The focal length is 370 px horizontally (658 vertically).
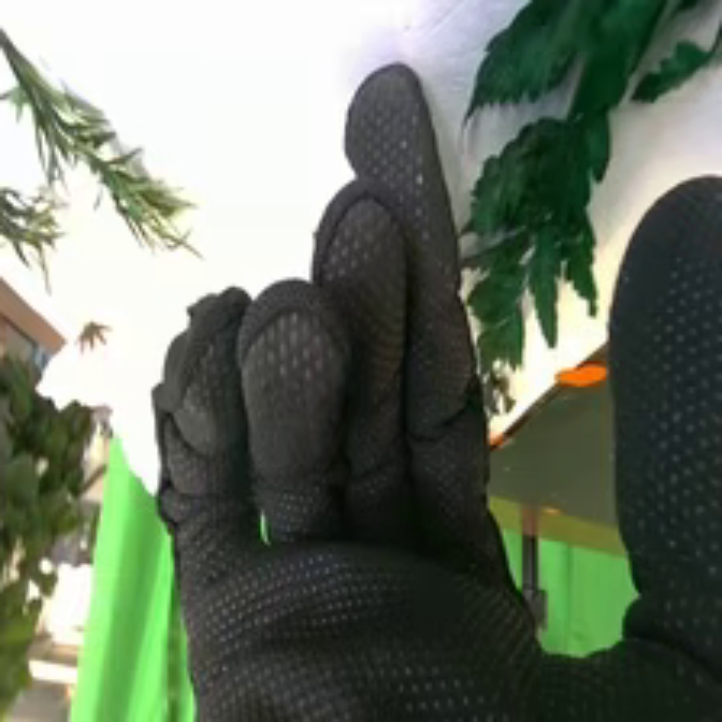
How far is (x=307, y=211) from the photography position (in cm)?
13.2

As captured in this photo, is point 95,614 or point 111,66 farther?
point 95,614

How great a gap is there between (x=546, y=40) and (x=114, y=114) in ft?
0.399

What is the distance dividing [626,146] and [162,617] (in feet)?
4.733

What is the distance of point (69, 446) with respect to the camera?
246.9 cm

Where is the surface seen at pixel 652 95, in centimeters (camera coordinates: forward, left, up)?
(9.2, -7.3, 3.8)

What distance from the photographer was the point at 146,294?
175 mm

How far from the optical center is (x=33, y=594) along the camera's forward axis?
2387mm

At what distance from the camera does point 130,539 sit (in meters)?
1.242

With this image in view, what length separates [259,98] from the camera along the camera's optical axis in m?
0.105

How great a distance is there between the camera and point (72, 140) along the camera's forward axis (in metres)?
0.110

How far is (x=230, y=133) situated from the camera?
11.3 centimetres

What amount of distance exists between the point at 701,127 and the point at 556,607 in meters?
1.436

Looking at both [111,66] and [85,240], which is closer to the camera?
[111,66]

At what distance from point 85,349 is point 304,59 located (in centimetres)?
16.1

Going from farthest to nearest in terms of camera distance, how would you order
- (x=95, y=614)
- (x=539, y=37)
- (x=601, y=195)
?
(x=95, y=614)
(x=601, y=195)
(x=539, y=37)

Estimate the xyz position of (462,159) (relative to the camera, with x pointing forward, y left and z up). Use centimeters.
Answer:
(10.9, -2.9, 3.4)

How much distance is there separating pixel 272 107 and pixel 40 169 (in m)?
0.083

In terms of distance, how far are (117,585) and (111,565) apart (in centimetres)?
4.4

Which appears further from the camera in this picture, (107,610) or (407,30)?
(107,610)

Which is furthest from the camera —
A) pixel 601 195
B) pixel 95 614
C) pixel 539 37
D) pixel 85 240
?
pixel 95 614

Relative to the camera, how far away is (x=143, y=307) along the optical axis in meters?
0.181

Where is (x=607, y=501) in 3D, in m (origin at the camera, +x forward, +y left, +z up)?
(0.328, -0.221, -0.073)
